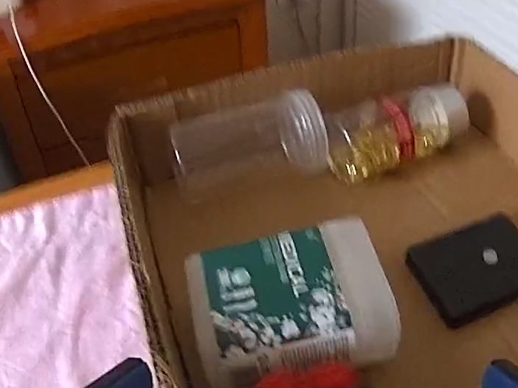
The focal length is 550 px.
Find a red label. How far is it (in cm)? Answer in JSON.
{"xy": [403, 130], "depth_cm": 32.8}
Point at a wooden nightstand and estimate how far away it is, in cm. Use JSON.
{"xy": [137, 34], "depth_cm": 78.2}
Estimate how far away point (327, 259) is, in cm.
23.9
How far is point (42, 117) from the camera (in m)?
0.798
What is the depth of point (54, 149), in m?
0.844
